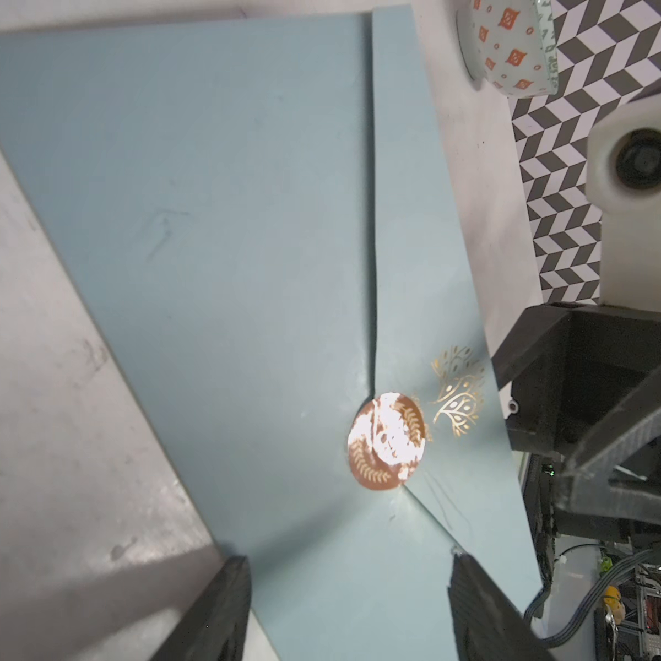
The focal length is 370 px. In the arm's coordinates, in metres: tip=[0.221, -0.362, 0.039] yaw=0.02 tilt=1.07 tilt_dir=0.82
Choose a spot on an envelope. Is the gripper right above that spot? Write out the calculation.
Envelope: pixel (229, 229)
Going straight down, the gripper lands at: (277, 550)
Gap right in the picture ≈ -0.034 m
Gap up in the picture ≈ 0.075 m
Picture right, in the arm's axes = (cos(yaw), sin(yaw)) = (cos(0.02), sin(0.02)) = (1.000, 0.020)
Picture up, in the arm's axes = (-sin(yaw), cos(yaw)) = (-0.020, 1.000)
Move = gap right × picture right + gap up × picture up = -0.034 × (1.000, 0.020) + 0.075 × (-0.020, 1.000) = (-0.036, 0.074) m
Goal = tip + move = (0.221, -0.362) + (-0.036, 0.074) = (0.185, -0.288) m
Distance to move = √((-0.036)² + 0.074²) = 0.082 m
Lined up (within 0.02 m)? 0.082 ≥ 0.02, so no
